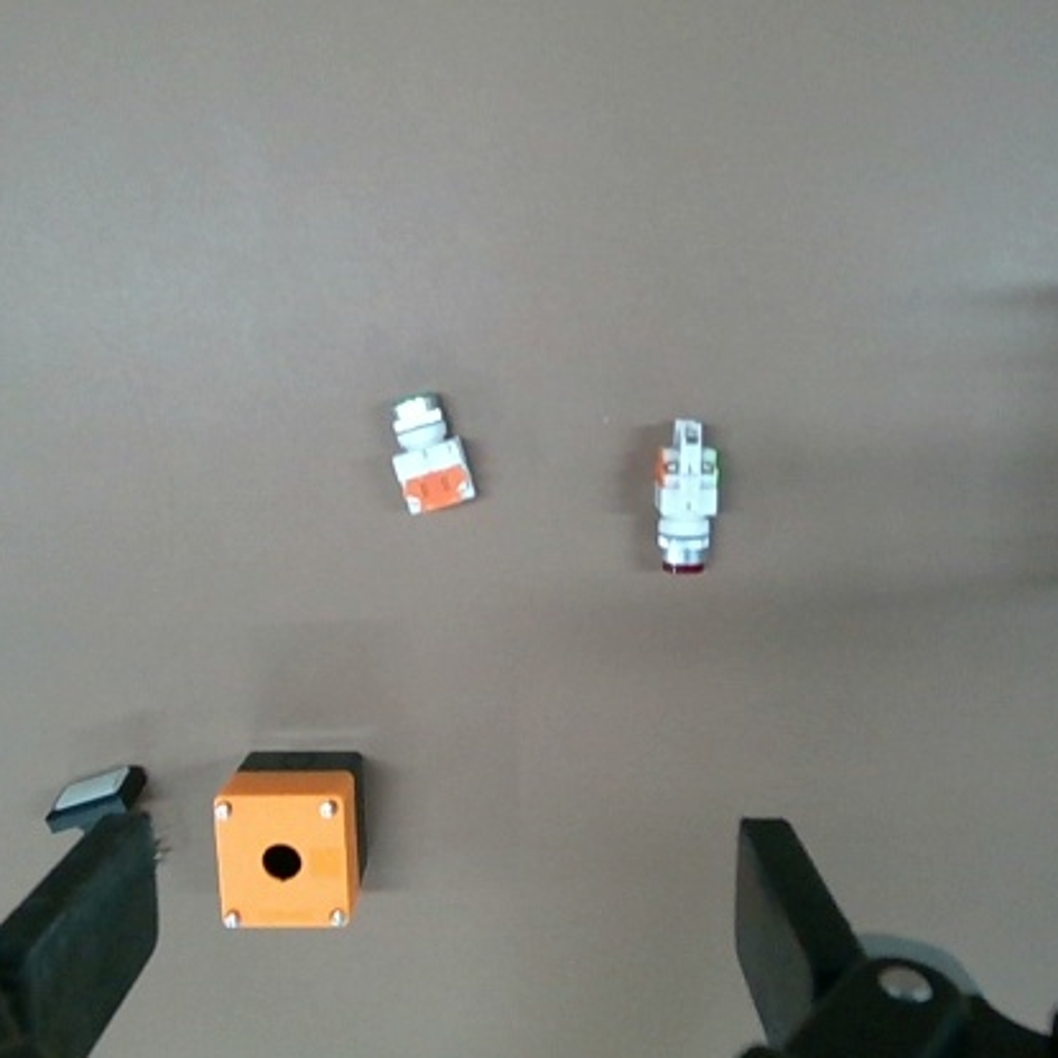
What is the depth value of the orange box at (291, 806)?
53.5 cm.
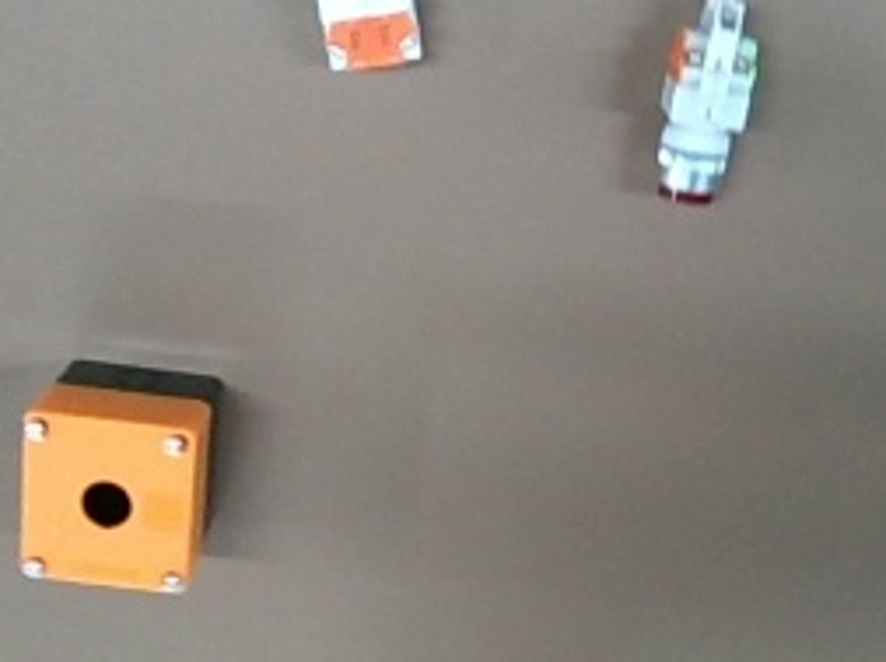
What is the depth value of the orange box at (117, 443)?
56.0 cm.
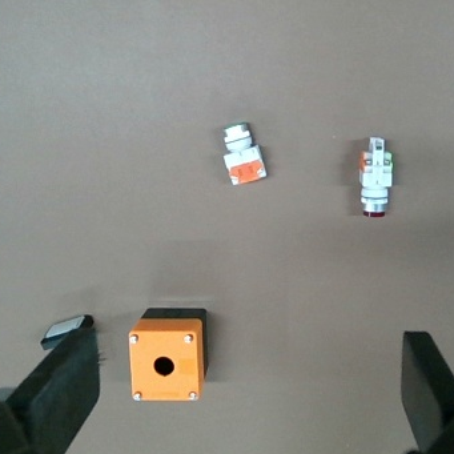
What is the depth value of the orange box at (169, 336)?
53.5 cm.
